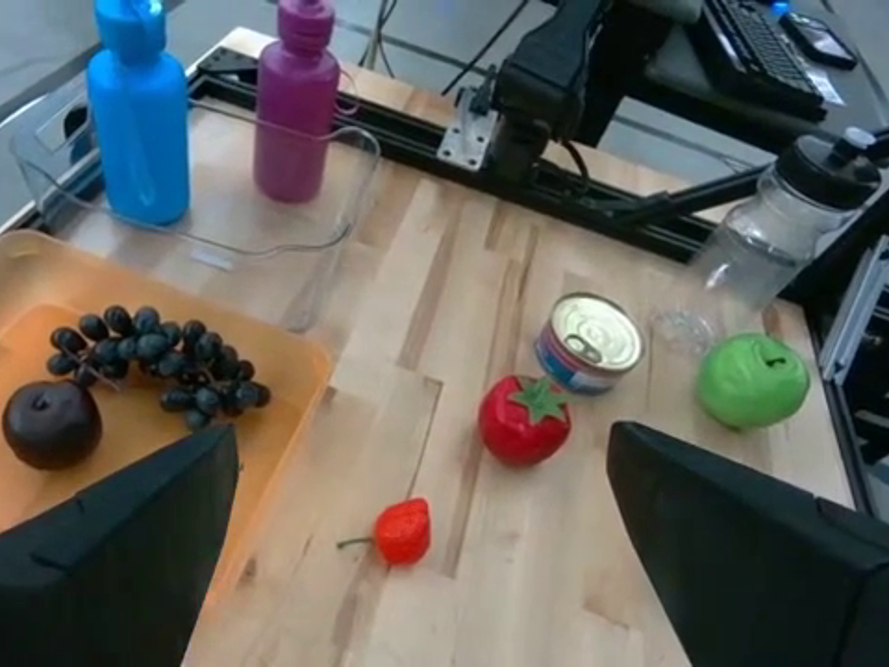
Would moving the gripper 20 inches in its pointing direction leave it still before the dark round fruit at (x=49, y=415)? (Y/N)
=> N
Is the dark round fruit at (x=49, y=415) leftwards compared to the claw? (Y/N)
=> Y
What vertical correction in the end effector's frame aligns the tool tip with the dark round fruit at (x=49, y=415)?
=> 4.4 inches down
